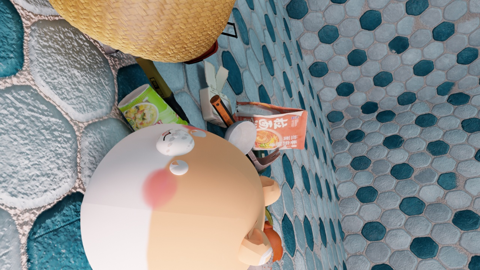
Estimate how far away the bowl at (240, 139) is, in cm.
94.4
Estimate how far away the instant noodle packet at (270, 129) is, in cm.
106.4
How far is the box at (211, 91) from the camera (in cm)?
102.1
